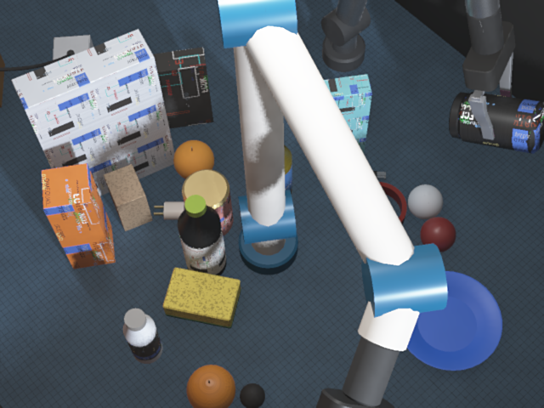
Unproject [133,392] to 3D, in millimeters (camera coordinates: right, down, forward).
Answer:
(-209, 283, 1375)

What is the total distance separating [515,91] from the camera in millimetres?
1608

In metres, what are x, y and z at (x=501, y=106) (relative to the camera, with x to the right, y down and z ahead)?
(0.347, -0.147, 1.379)

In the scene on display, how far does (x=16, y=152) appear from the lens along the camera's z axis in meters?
1.58

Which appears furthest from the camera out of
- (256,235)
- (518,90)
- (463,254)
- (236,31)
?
(518,90)

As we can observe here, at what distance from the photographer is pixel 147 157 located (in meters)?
1.51

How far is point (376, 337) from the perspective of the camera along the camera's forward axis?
98.4 centimetres

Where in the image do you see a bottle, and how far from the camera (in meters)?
[142, 337], 1.310 meters

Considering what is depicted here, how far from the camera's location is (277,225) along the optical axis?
1354mm

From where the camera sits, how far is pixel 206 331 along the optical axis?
1419mm

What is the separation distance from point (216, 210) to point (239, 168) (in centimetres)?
16.9

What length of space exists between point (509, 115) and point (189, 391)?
2.053 feet

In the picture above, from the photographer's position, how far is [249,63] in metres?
1.02

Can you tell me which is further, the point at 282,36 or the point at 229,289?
the point at 229,289

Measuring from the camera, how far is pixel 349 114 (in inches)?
57.16

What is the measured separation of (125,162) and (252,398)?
44.0 cm

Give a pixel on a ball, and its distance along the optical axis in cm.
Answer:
(425, 201), 146.0 cm

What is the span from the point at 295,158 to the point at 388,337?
0.63 m

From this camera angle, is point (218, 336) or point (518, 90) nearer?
point (218, 336)
